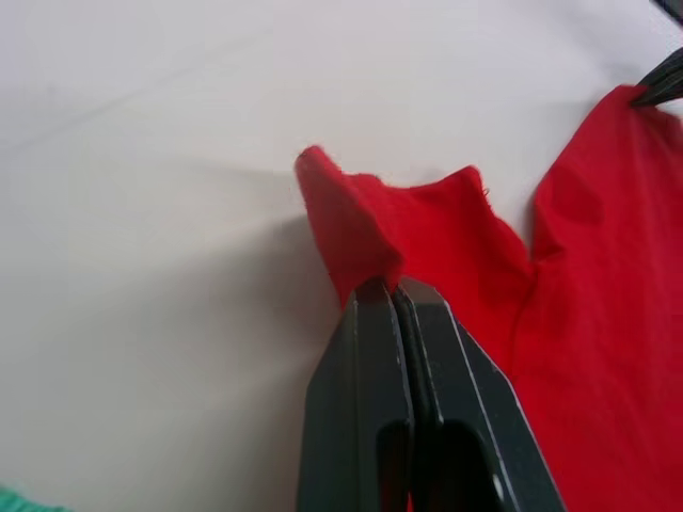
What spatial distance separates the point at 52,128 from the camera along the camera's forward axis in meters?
0.12

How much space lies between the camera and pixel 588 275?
6.24 inches

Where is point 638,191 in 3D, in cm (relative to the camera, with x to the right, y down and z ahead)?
(14.5, -3.1, 20.2)

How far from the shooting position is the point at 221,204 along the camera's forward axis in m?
0.13

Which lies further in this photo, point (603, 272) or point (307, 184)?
point (603, 272)

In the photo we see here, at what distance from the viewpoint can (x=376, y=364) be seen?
0.201 ft

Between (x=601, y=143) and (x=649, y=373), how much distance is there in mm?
130

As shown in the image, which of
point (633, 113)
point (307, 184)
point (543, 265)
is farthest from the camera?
point (633, 113)

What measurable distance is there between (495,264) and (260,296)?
0.252 ft

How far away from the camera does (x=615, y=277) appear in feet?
0.54

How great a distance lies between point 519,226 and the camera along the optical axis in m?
0.17

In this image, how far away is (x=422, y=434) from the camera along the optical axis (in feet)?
0.19

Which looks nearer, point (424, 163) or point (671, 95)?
point (424, 163)

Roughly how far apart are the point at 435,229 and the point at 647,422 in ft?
0.29

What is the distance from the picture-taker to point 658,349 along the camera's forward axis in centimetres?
15.0

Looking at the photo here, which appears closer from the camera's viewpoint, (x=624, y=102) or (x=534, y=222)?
(x=534, y=222)

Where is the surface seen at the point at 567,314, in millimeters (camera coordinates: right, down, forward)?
(75, 20, 138)

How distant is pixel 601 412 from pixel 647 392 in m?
0.03

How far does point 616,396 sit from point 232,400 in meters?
0.12

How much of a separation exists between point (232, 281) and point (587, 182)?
0.17 m

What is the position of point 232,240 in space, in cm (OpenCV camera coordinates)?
(-3.2, -0.4, 12.1)

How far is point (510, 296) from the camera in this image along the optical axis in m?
0.14

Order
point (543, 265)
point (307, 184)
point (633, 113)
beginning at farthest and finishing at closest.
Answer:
point (633, 113) → point (543, 265) → point (307, 184)
